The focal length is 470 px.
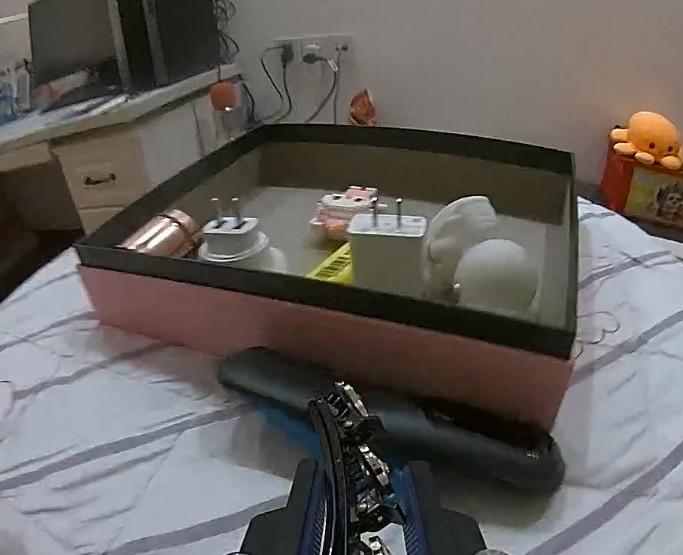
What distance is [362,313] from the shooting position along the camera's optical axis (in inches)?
7.54

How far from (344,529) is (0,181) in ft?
8.537

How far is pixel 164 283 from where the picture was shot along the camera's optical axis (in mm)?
234

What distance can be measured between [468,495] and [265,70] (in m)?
1.437

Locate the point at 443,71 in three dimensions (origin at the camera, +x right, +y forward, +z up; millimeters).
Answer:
(275, 1222, 589)

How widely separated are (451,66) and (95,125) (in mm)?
931

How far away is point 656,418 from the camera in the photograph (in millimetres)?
182

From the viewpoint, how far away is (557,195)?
0.340 metres

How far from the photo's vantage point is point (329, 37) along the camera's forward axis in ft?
4.136

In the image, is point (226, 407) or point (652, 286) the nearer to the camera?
point (226, 407)

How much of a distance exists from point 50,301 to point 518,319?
32.1cm

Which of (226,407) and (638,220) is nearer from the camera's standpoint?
(226,407)

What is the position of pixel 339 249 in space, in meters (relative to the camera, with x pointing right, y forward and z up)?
(-0.001, 0.299, 0.017)

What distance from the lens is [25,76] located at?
158.8cm

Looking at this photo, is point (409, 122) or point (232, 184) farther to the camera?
point (409, 122)

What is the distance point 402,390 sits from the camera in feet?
0.670

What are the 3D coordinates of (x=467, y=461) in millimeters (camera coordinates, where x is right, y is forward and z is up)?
(46, 159, -67)

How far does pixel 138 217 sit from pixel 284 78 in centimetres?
119.9

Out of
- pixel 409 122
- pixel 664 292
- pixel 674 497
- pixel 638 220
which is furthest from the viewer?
pixel 409 122

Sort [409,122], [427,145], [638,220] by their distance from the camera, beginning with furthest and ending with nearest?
[409,122]
[638,220]
[427,145]

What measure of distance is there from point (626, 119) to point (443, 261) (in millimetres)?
1207

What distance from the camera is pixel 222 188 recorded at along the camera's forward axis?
15.41 inches

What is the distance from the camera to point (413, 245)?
235 mm
